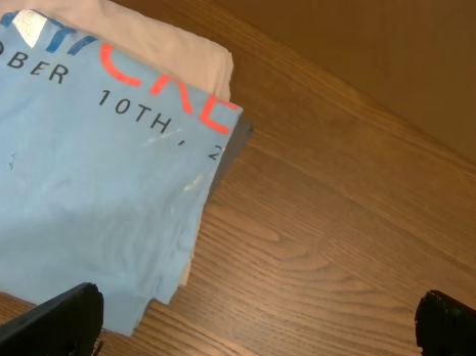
The distance from the gripper fingertips to the blue fabric at x=71, y=188 is what, in millimeters? -> Looks like 229 mm.
